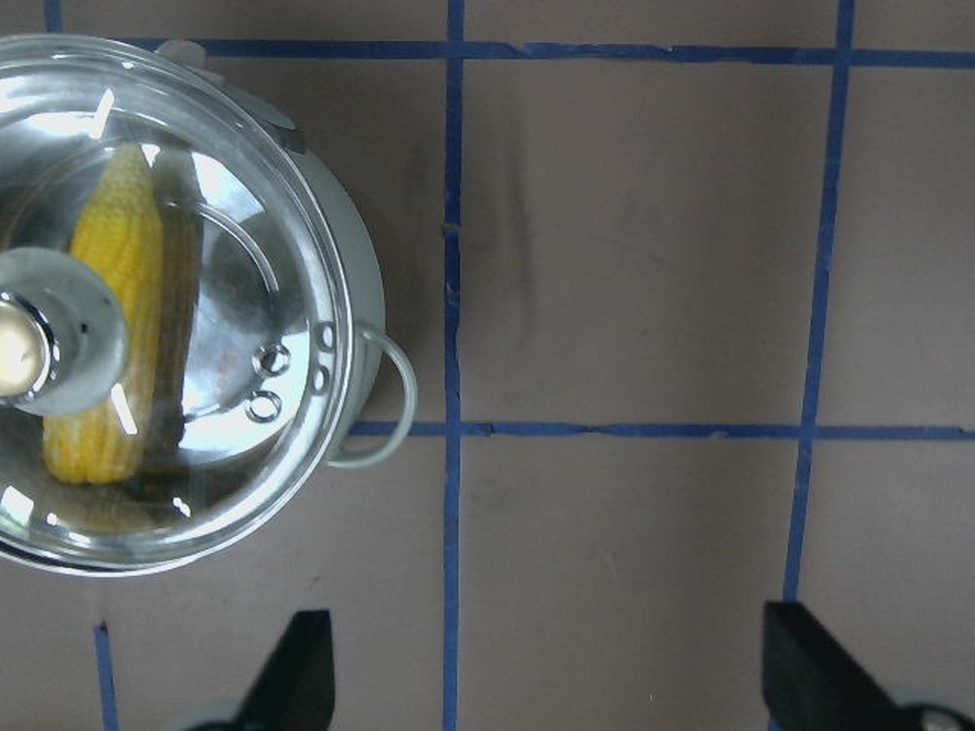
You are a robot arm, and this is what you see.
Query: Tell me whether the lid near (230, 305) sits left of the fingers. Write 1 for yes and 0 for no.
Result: 1
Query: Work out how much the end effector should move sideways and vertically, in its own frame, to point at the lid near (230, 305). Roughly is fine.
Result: 6 in left; 3 in up
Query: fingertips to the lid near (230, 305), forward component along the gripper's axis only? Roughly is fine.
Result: 9 in
